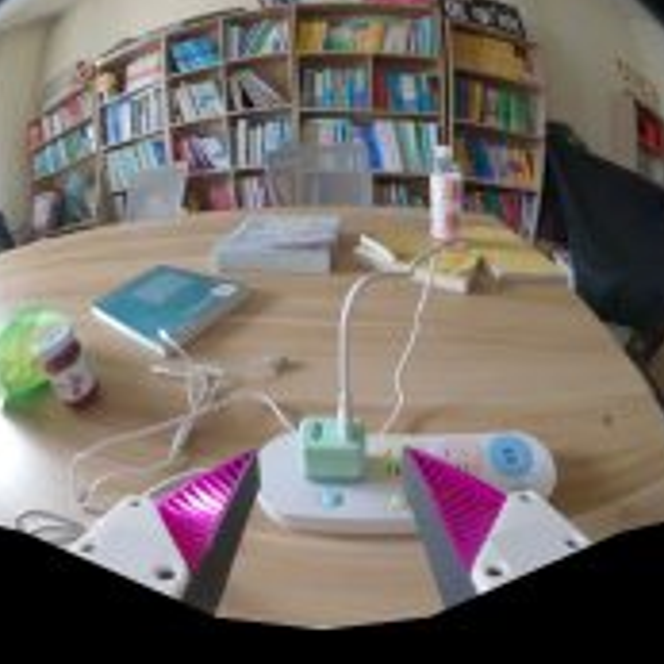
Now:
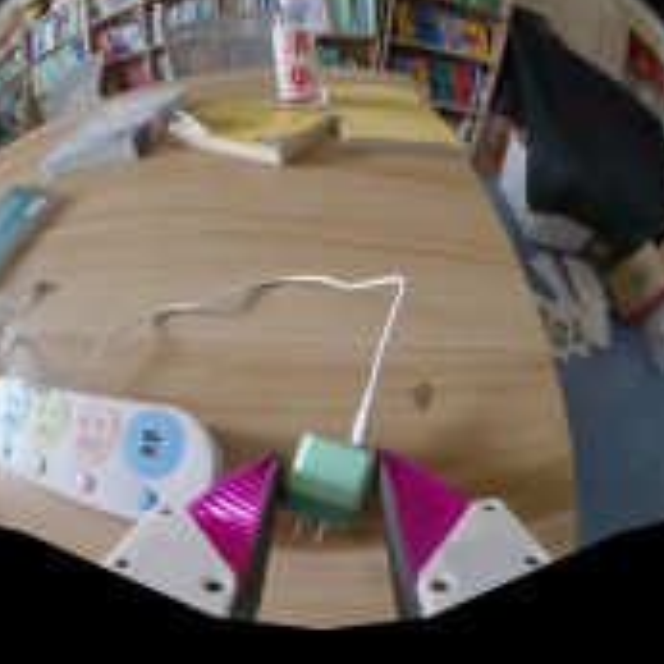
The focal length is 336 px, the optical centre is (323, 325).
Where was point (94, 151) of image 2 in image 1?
[281, 256]
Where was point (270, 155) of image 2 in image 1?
[458, 285]
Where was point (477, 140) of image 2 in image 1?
hidden
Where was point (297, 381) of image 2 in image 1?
[551, 421]
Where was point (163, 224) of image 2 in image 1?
[400, 328]
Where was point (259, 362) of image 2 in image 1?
[526, 414]
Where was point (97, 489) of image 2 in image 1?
hidden
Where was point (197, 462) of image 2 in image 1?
[543, 458]
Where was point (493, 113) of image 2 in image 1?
[539, 239]
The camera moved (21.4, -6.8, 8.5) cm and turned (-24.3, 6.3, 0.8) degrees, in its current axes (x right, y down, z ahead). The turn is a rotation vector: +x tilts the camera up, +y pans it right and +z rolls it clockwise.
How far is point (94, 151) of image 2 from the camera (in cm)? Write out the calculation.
In image 1: (281, 256)
Lens distortion: too large to triangulate
Depth ≈ 35.9 cm
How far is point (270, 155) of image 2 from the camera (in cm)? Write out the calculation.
In image 1: (458, 285)
Lens distortion: too large to triangulate
Depth ≈ 35.4 cm
